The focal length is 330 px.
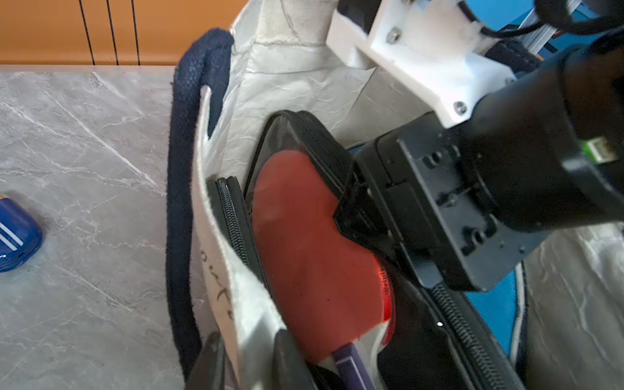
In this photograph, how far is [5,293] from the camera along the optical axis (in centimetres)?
26.3

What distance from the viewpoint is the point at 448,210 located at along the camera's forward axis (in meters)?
0.14

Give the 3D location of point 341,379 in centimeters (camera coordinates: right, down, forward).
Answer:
(1.3, 8.8, 18.3)

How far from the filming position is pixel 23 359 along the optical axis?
246mm

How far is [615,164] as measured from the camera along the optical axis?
115mm

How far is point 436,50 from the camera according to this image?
0.17 meters

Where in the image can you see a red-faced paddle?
(309,250)

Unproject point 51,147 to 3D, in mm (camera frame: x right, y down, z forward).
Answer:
(-322, -53, 351)

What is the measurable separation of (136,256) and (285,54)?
0.24 metres

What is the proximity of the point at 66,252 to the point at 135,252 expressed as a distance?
2.65 inches

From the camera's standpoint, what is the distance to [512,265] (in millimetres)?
148

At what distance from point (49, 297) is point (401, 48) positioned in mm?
345

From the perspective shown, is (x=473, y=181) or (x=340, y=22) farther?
(x=340, y=22)

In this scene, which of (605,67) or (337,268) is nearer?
(605,67)

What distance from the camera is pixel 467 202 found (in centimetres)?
14.5

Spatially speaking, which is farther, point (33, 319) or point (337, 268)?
point (33, 319)

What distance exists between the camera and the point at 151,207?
0.35 m

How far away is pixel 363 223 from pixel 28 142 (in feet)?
1.37
